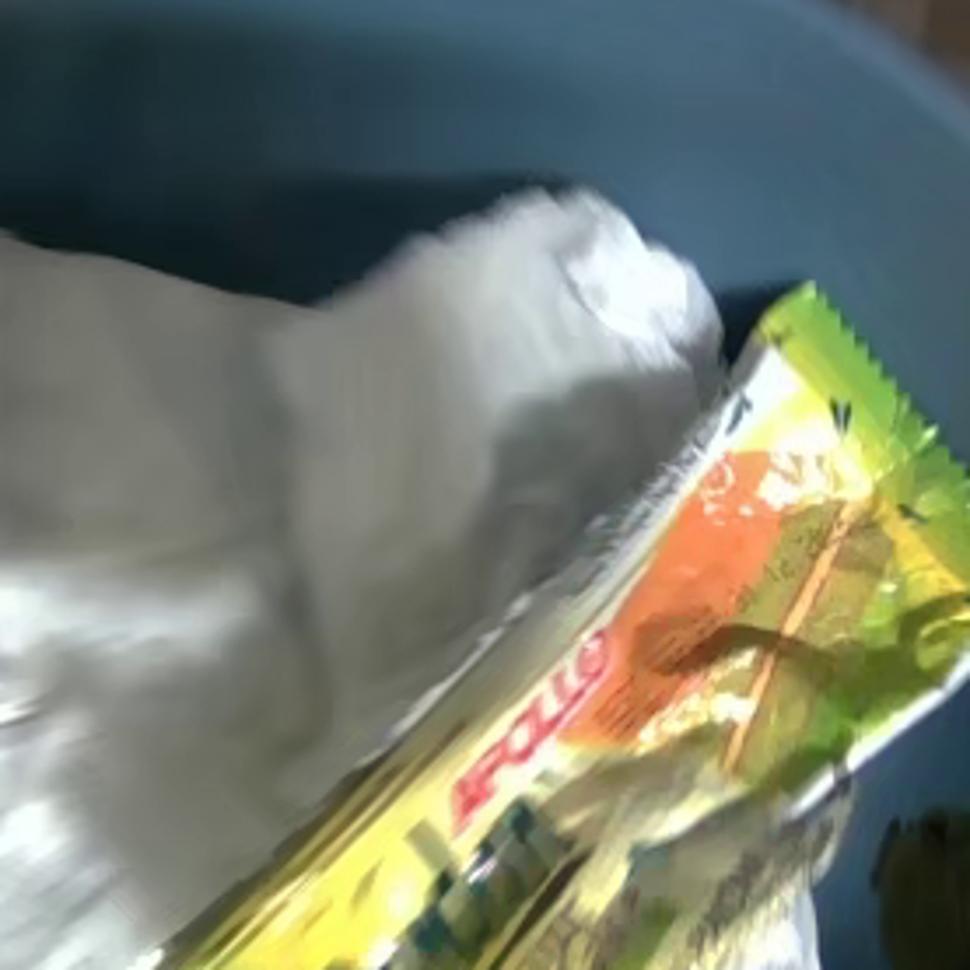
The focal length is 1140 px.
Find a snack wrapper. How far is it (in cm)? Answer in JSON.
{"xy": [467, 940], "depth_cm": 13.9}
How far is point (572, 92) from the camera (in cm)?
14.9
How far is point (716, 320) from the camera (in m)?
0.165
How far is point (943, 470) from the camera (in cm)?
15.4
